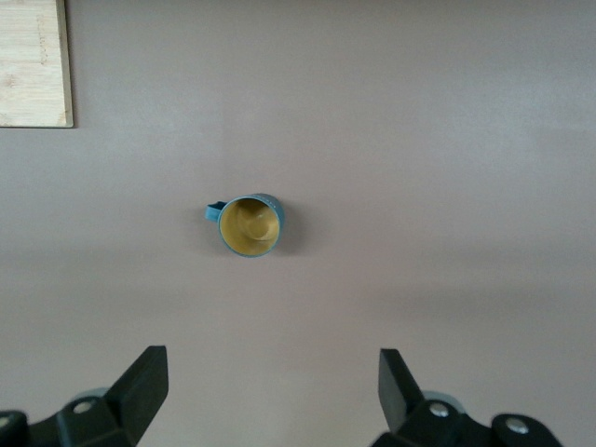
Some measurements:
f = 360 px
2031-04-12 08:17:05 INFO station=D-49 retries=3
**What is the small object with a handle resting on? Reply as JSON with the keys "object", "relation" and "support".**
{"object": "mug", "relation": "on", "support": "plain grey surface"}

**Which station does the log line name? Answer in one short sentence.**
The log line names station D-49.

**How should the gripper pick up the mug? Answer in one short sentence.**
Grip it gently by the rim or the handle and keep it upright.

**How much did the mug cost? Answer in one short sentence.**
I can't tell the mug's price from a photo.

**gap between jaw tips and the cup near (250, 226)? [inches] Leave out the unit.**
15.9

